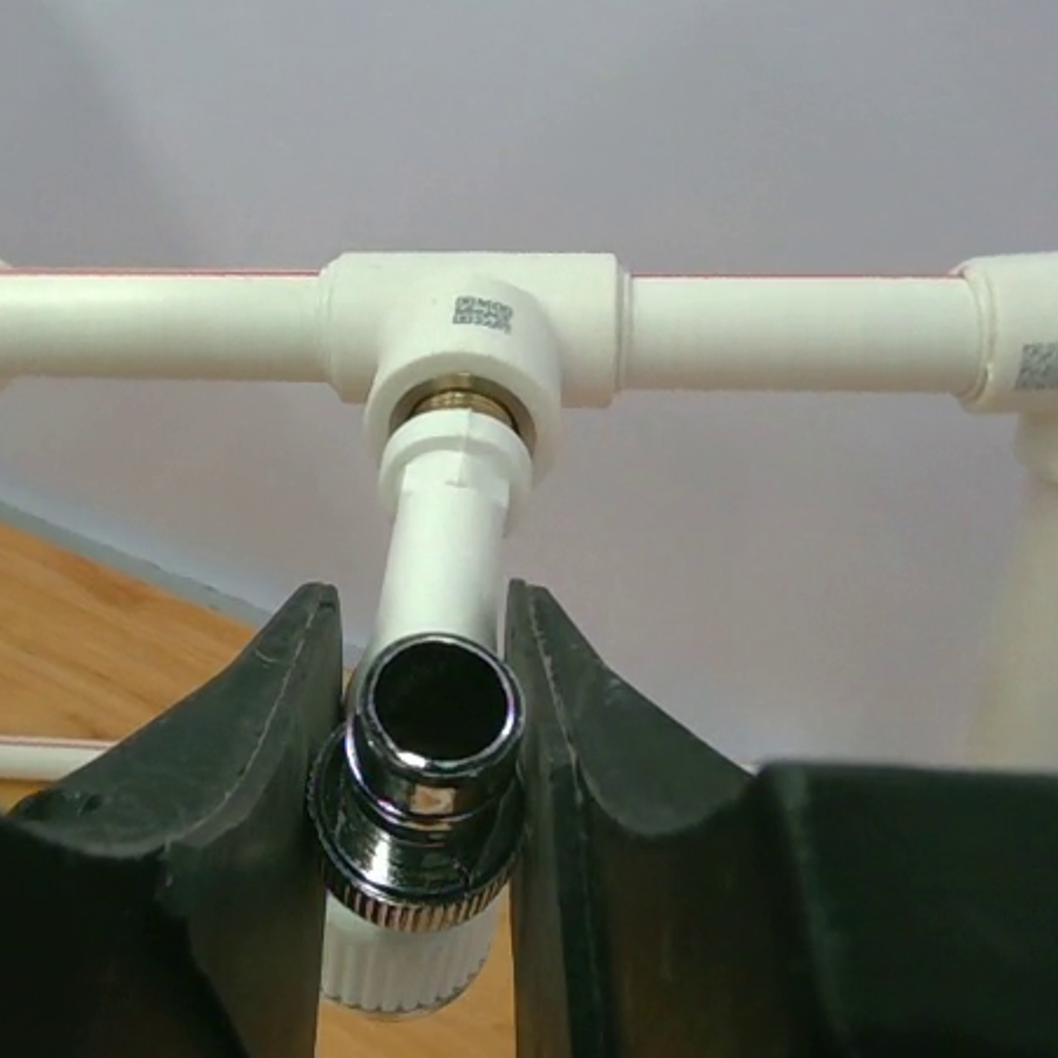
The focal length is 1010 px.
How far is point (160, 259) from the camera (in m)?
0.66
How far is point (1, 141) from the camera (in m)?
0.69
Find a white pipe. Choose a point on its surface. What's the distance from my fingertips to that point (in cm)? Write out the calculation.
Where the fingertips would meet: at (381, 611), depth ≈ 14.9 cm
White pipe: at (733, 331), depth ≈ 19.6 cm
Forward = object depth - fingertip depth = 19.6 - 14.9 = 4.7 cm
Right of the fingertips ≈ 6.7 cm
Down from the fingertips ≈ -4.9 cm
Straight-line distance = √(forward² + right² + down²) = √(4.7² + 6.7² + (-4.9)²) = 9.5 cm
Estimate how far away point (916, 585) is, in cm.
47.6
